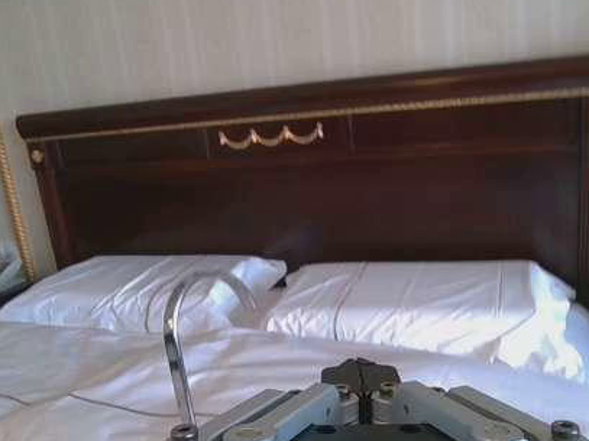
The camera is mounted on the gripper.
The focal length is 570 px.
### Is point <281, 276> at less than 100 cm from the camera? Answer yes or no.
no

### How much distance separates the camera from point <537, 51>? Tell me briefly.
Point <537, 51> appears at a camera distance of 147 cm.

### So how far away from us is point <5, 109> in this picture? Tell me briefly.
In this image, the depth of point <5, 109> is roughly 222 cm.

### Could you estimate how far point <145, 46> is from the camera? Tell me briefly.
From the viewpoint of this photo, point <145, 46> is 191 cm away.

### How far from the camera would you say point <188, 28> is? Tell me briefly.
Point <188, 28> appears at a camera distance of 184 cm.

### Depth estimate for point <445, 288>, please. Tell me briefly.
Relative to the camera, point <445, 288> sits at a depth of 138 cm.

